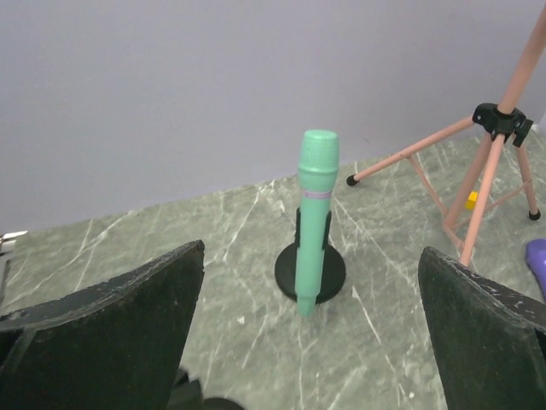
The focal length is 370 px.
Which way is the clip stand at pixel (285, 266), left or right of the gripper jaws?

left

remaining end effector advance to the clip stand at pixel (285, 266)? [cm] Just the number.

21.6

